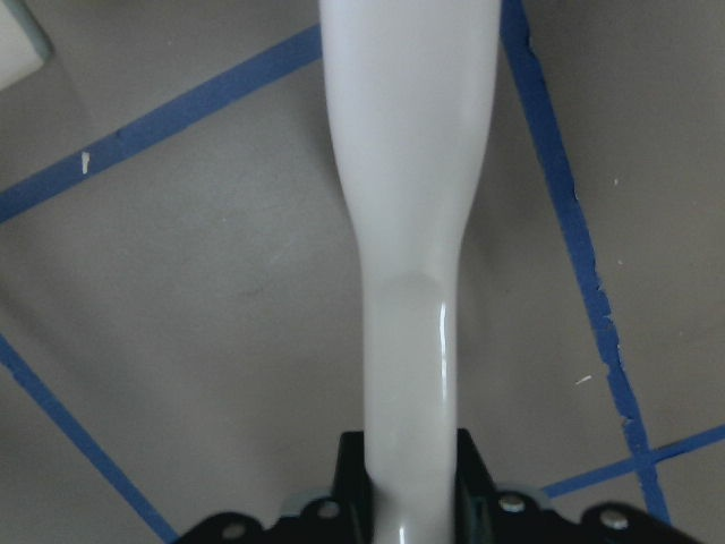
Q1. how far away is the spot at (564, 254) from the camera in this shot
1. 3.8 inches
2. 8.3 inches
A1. 2

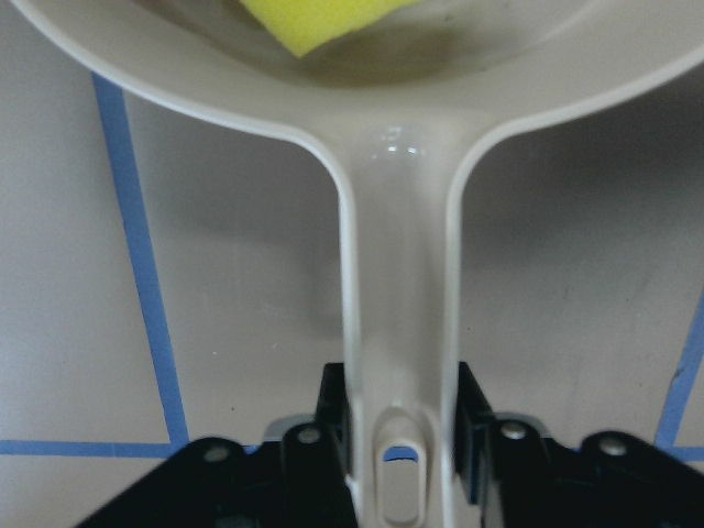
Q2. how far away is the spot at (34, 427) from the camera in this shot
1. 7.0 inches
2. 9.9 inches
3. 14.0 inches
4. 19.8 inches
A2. 2

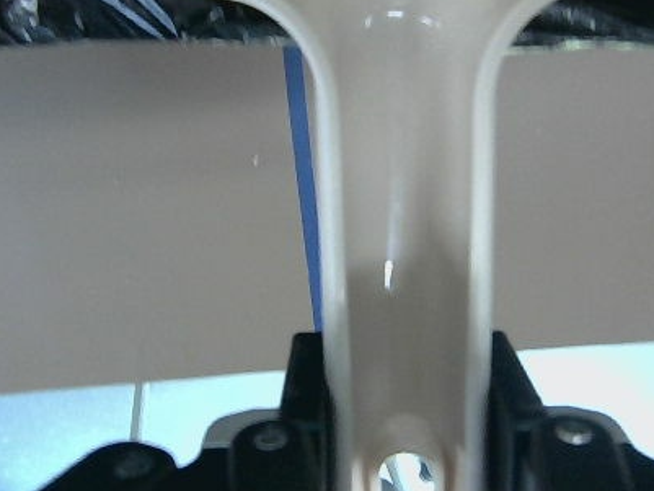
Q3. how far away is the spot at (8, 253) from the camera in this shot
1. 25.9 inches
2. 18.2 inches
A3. 2

